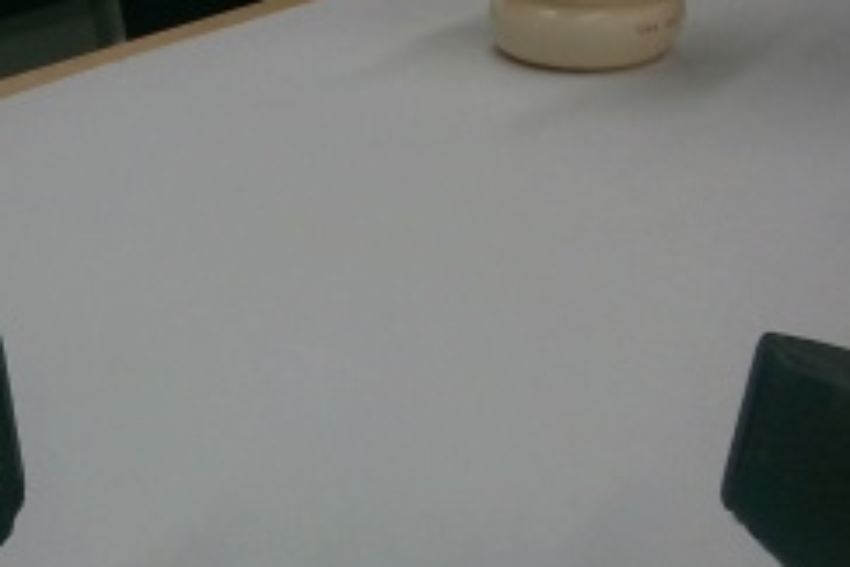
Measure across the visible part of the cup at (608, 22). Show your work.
True size: about 9.7 cm
Endpoints: (491, 22), (680, 22)
Size in pixels = 680 - 491 = 189 px
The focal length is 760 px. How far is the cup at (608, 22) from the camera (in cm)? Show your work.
Distance = focal length * true size / size in pixels = 760 * 9.7 / 189 = 39.0 cm
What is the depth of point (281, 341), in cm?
23.6
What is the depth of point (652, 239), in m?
0.271
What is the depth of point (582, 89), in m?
0.388
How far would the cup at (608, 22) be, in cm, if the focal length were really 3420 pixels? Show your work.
Distance = focal length * true size / size in pixels = 3420 * 9.7 / 189 = 175.5 cm
